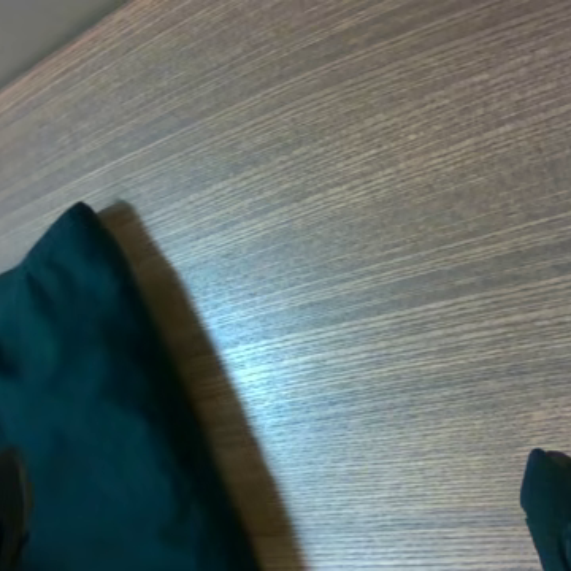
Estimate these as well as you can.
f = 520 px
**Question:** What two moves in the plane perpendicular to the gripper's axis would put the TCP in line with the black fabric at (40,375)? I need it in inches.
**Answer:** 6.1 in left and 4.5 in down

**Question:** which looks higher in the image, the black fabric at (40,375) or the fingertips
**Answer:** the black fabric at (40,375)

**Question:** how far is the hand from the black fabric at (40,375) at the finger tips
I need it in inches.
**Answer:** 10.8 in

